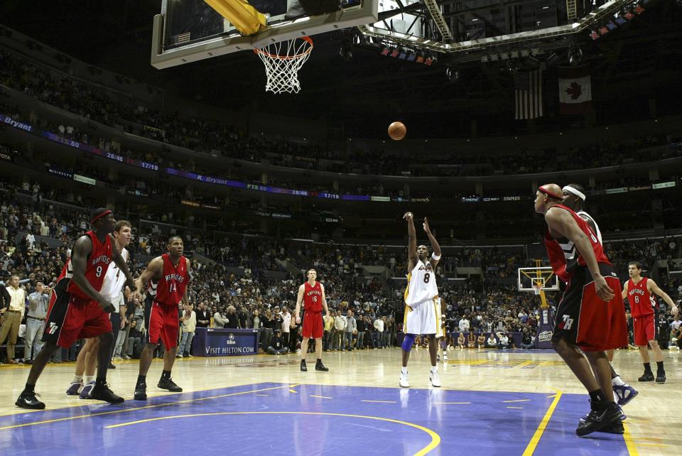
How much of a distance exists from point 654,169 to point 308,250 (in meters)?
24.8

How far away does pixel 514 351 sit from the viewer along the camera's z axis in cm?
2348

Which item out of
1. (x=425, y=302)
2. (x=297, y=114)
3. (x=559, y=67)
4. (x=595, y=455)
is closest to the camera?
(x=595, y=455)

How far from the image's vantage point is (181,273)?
6.96 meters

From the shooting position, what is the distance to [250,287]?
91.9 feet

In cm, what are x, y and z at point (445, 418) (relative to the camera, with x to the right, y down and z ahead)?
(100, 181, 525)

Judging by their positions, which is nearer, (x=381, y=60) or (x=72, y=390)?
(x=72, y=390)

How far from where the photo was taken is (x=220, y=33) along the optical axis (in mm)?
8117

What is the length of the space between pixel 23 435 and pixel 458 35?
23382 mm

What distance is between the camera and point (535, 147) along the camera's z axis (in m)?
43.4

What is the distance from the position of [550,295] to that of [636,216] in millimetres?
13073

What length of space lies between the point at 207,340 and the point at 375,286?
808 inches

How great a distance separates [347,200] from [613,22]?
77.8 ft

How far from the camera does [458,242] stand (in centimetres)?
4275

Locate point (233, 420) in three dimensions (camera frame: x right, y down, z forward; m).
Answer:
(-0.97, 1.75, 4.99)

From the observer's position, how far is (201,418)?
5094 mm

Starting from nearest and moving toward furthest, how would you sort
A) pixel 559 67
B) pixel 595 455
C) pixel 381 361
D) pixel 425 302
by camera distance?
pixel 595 455 < pixel 425 302 < pixel 381 361 < pixel 559 67

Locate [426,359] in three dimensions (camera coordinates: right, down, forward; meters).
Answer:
(2.61, 3.99, 16.77)

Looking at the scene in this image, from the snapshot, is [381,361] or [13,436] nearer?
[13,436]

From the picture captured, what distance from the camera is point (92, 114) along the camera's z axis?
3088 cm

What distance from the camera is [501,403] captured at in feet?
21.0

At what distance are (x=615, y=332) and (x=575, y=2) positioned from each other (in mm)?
18628

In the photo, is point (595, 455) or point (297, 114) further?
point (297, 114)
